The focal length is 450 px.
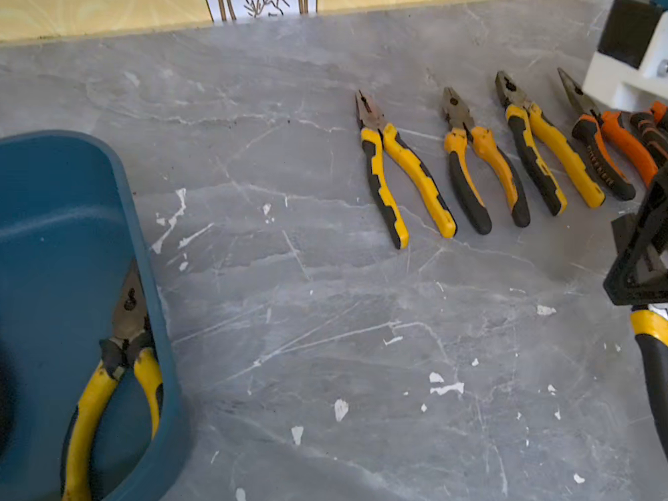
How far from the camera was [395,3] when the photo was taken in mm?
591

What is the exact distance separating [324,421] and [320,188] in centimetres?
18.6

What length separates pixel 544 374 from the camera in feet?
0.95

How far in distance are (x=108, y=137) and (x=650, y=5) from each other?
0.41 m

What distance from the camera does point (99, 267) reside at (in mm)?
350

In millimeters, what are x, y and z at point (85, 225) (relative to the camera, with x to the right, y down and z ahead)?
(-176, -15, 368)

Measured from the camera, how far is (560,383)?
28.3cm

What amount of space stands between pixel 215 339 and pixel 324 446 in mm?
102

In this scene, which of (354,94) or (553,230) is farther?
(354,94)

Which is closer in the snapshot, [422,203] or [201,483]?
[201,483]

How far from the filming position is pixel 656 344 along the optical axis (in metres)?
0.19

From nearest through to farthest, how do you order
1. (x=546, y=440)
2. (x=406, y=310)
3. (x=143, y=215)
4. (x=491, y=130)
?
(x=546, y=440) < (x=406, y=310) < (x=143, y=215) < (x=491, y=130)

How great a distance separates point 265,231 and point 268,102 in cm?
14.9

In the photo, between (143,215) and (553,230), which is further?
(143,215)

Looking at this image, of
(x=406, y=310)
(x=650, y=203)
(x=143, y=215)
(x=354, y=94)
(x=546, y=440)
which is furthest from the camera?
(x=354, y=94)

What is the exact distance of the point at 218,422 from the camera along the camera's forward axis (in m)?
0.29

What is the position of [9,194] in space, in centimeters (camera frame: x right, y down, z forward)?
(-21.3, -3.4, 35.1)

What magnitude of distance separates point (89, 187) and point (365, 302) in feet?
0.69

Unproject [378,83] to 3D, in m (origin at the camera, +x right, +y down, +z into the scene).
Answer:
(0.050, -0.160, 0.472)

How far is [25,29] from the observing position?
21.20 inches

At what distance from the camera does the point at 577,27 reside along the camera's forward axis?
0.53 m

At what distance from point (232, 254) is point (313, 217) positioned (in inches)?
2.67

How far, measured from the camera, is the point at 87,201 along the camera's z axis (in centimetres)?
37.0
